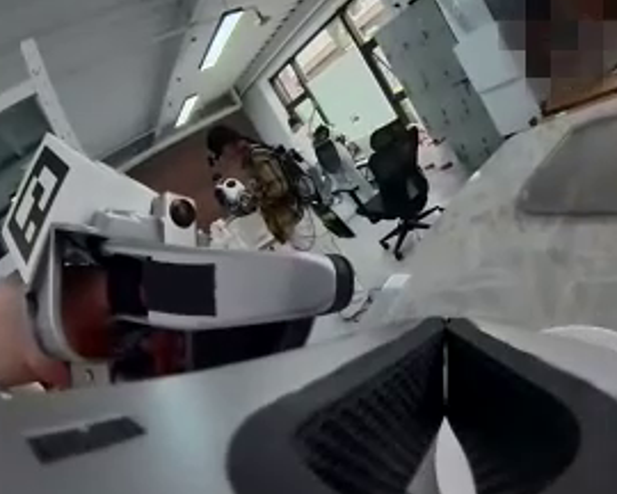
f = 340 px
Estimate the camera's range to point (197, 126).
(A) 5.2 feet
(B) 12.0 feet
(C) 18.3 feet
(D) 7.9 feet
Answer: C
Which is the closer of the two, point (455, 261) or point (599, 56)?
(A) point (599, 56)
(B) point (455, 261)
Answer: B
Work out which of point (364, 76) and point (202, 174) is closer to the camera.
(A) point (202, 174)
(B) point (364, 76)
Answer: B
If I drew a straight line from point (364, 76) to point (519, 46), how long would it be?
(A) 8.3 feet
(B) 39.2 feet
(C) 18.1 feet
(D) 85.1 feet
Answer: A
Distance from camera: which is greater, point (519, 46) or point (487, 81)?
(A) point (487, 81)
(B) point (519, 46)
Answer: A
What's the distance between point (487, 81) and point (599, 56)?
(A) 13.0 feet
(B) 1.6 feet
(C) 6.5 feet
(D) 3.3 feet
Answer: D
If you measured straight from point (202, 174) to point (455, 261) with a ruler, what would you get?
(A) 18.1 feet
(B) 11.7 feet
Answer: A
